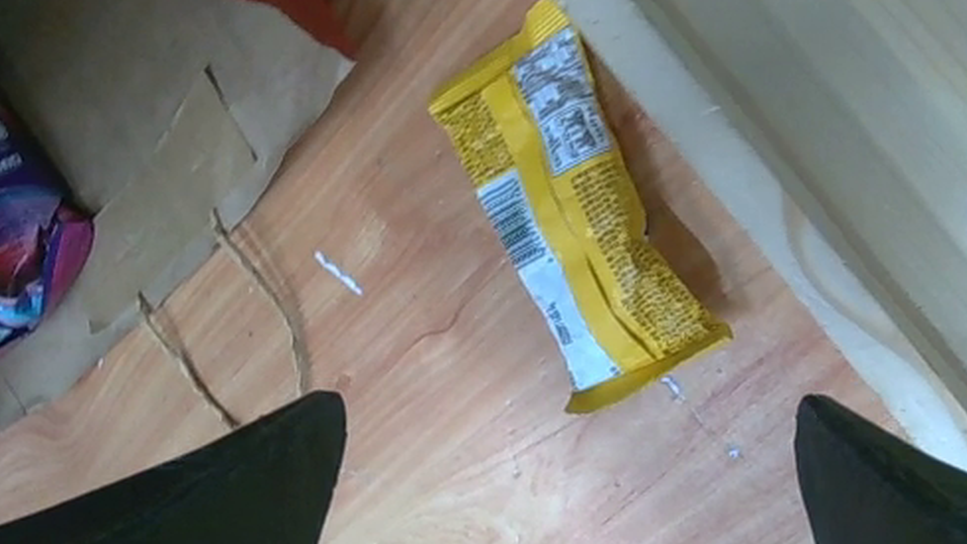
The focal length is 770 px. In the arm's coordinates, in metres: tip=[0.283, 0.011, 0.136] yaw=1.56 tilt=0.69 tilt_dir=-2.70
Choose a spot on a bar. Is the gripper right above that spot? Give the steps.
Bar: pixel (566, 230)
Where the gripper would land: (693, 296)
Offset right in the picture ~ -0.040 m
Offset up in the picture ~ 0.020 m
Picture right, in the arm's axes = (cos(yaw), sin(yaw)) = (cos(1.56), sin(1.56)) = (0.011, 1.000)
Picture up, in the arm's axes = (-sin(yaw), cos(yaw)) = (-1.000, 0.011)
Move = offset right * picture right + offset up * picture up = -0.040 * (0.011, 1.000) + 0.020 * (-1.000, 0.011) = (-0.020, -0.040) m
Goal = tip + move = (0.283, 0.011) + (-0.020, -0.040) = (0.263, -0.029) m
Distance to move = sqrt((-0.020)**2 + (-0.040)**2) = 0.045 m
Lined up (within 0.02 m)? 0.045 >= 0.02, so no
